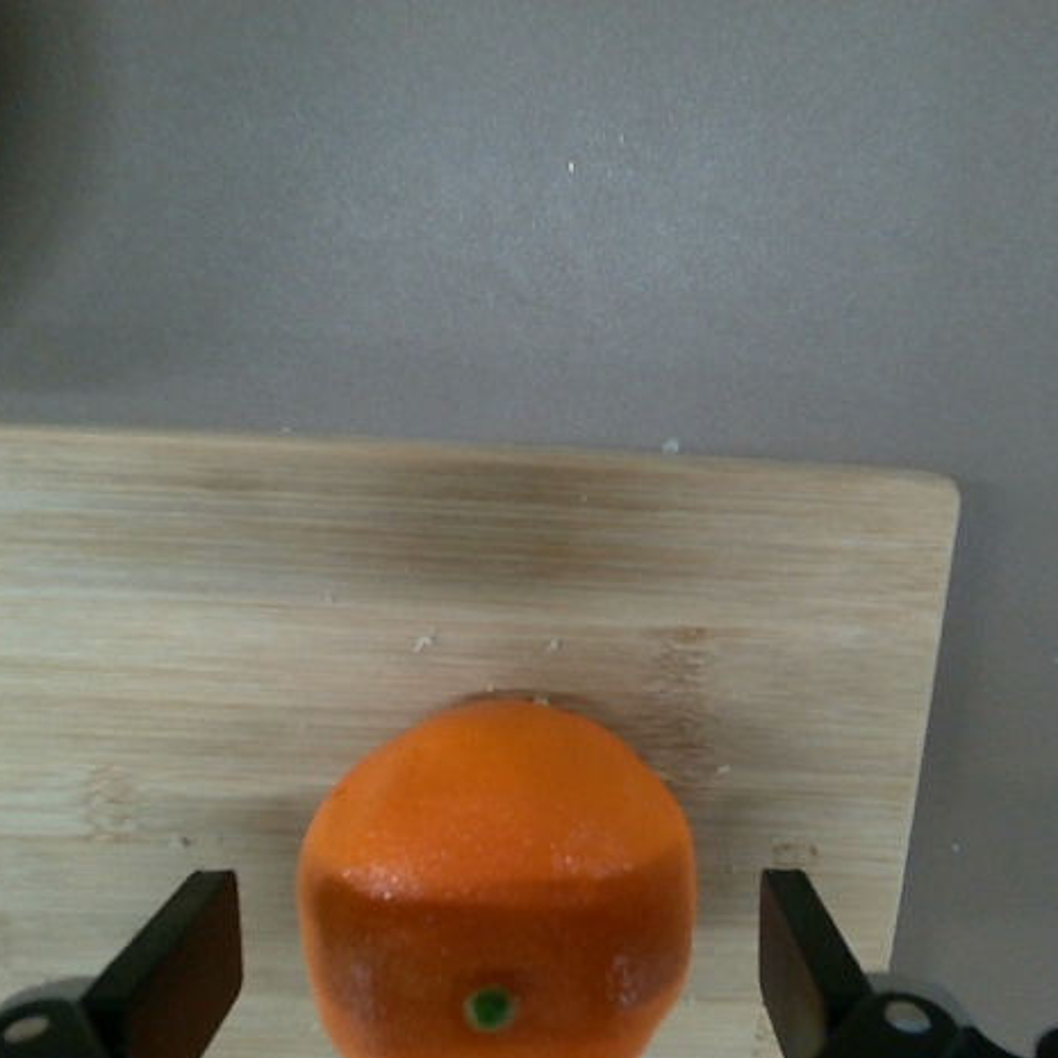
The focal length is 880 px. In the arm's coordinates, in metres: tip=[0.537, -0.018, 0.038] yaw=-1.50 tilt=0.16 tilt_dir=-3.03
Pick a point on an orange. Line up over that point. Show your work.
Orange: pixel (497, 877)
Spot straight below the gripper: (502, 889)
Error right in the picture: about 0.001 m
Error up in the picture: about 0.015 m
Picture right, in the arm's axes = (cos(yaw), sin(yaw)) = (cos(-1.50), sin(-1.50)) = (0.071, -0.997)
Picture up, in the arm's axes = (-sin(yaw), cos(yaw)) = (0.997, 0.071)
Move = error right * picture right + error up * picture up = 0.001 * (0.071, -0.997) + 0.015 * (0.997, 0.071) = (0.015, 0.000) m
New position = tip + move = (0.537, -0.018) + (0.015, 0.000) = (0.552, -0.018) m
Length of the move = sqrt(0.015^2 + 0.000^2) = 0.015 m
Lined up before moving (within 0.02 m)? 0.015 < 0.02, so yes
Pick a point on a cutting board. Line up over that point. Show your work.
Cutting board: pixel (124, 642)
Spot straight below the gripper: (502, 889)
Error right in the picture: about -0.080 m
Error up in the picture: about 0.039 m
Picture right, in the arm's axes = (cos(yaw), sin(yaw)) = (cos(-1.50), sin(-1.50)) = (0.071, -0.997)
Picture up, in the arm's axes = (-sin(yaw), cos(yaw)) = (0.997, 0.071)
Move = error right * picture right + error up * picture up = -0.080 * (0.071, -0.997) + 0.039 * (0.997, 0.071) = (0.033, 0.083) m
New position = tip + move = (0.537, -0.018) + (0.033, 0.083) = (0.570, 0.065) m
Length of the move = sqrt(0.033^2 + 0.083^2) = 0.089 m
Lined up before moving (within 0.02 m)? 0.089 >= 0.02, so no
